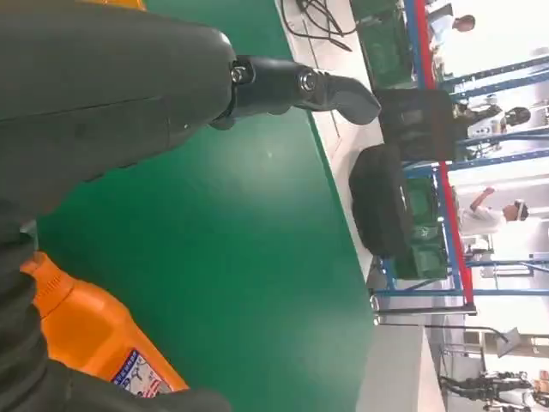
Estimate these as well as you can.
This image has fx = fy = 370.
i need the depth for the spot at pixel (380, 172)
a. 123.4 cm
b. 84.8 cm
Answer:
b
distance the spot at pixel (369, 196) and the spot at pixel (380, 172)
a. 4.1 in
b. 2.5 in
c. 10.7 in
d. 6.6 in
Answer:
b
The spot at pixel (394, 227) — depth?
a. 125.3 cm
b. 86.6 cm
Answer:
b
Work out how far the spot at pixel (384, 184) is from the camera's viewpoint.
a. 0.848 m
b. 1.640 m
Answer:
a
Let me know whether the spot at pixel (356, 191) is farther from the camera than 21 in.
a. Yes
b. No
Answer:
a
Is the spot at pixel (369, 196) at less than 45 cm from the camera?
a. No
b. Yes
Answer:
a
